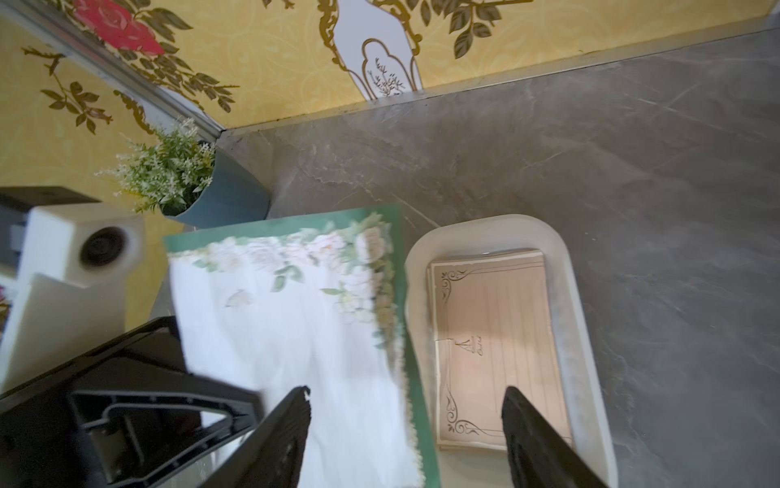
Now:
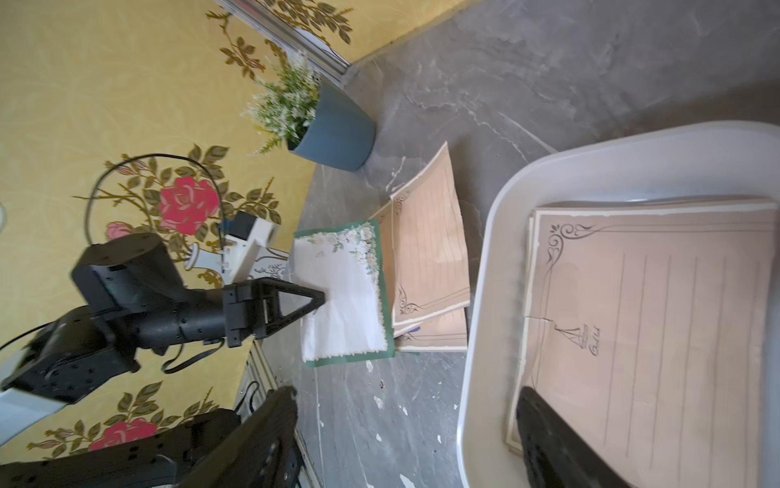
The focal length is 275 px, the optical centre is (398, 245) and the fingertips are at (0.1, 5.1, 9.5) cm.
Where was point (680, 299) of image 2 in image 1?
[515, 309]
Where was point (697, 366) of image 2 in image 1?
[530, 345]
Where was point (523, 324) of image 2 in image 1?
[435, 346]
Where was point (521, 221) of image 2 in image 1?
[423, 271]
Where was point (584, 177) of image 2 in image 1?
[458, 241]
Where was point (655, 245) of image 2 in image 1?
[498, 279]
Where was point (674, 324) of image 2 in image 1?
[516, 324]
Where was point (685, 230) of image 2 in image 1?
[510, 269]
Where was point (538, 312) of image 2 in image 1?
[443, 335]
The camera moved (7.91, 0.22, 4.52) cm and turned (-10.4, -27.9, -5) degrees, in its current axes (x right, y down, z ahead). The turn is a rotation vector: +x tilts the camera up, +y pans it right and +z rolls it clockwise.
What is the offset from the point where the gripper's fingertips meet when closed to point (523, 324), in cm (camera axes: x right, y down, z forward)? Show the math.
Match in image 1: (435, 346)
Lens distortion: small
With the camera's turn undone = (435, 346) rotated by (10.4, 27.9, 5) degrees = (579, 315)
Parallax in x = 579 - 523 = 56 px
Pixels from centre = 579 - 398 = 181 px
Depth = (focal length * move right - pixels from centre * move ahead) / parallax = (275 * 7.91 - 181 * 4.52) / 56 = (2175.25 - 818.12) / 56 = 1357.13 / 56 = 24.2 cm
Right of the camera ≈ 11.1 cm
Down from the camera ≈ 6.5 cm
From the fingertips = (right, down, depth) - fingertips = (11.1, 6.5, 24.2) - (0.1, 5.1, 9.5) = (11.0, 1.4, 14.7) cm
Would closing now pinch that exact spot? no
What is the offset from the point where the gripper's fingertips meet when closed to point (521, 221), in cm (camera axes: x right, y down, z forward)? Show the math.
Match in image 1: (423, 271)
Lens distortion: small
With the camera's turn undone = (423, 271) rotated by (10.4, 27.9, 5) degrees = (577, 229)
Parallax in x = 577 - 521 = 56 px
Pixels from centre = 577 - 398 = 179 px
Depth = (focal length * move right - pixels from centre * move ahead) / parallax = (275 * 7.91 - 179 * 4.52) / 56 = (2175.25 - 809.08) / 56 = 1366.17 / 56 = 24.4 cm
Right of the camera = (x - centre x) * depth / focal length = (521 - 398) * 24.4 / 275 = 10.9 cm
Down from the camera = (y - centre y) * depth / focal length = (221 - 245) * 24.4 / 275 = -2.1 cm
From the fingertips = (right, down, depth) - fingertips = (10.9, -2.1, 24.4) - (0.1, 5.1, 9.5) = (10.8, -7.2, 14.9) cm
Would closing now pinch that exact spot? no
